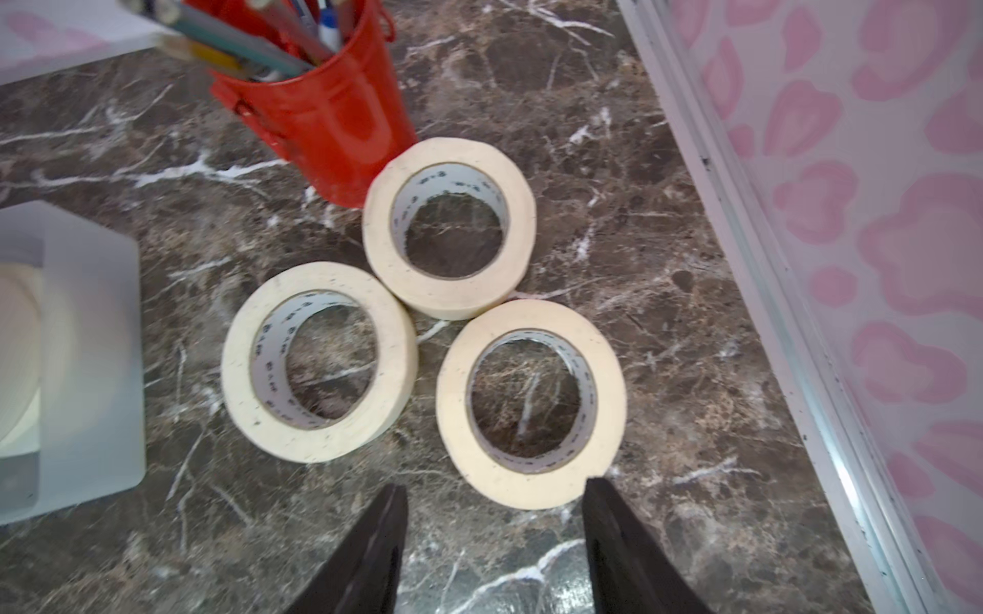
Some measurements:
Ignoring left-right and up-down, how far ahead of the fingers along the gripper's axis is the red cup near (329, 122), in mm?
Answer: 149 millimetres
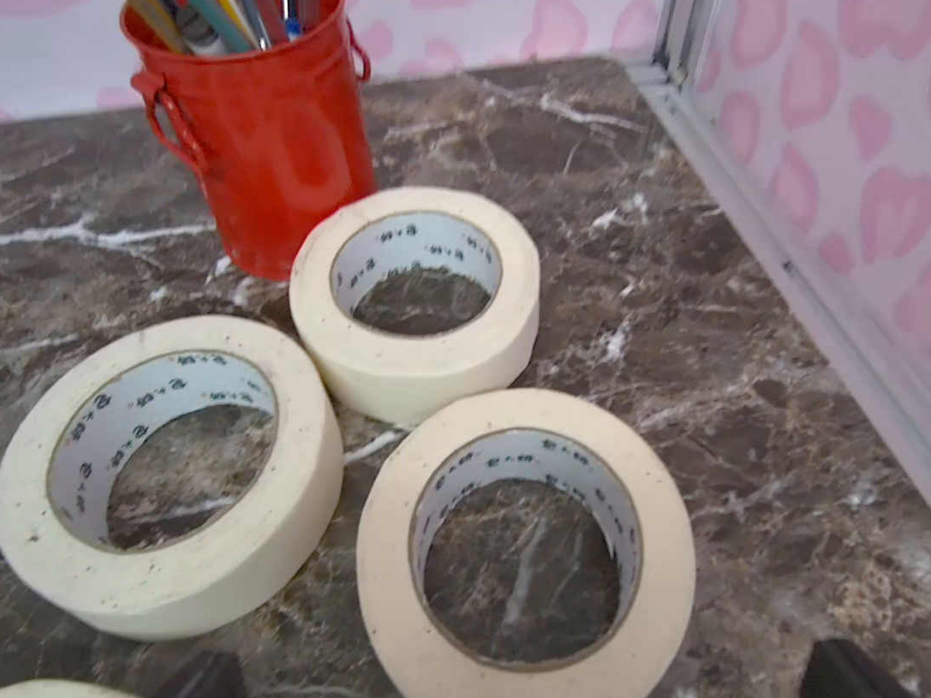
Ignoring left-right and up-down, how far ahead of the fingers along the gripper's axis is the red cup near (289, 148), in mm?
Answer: 207 millimetres
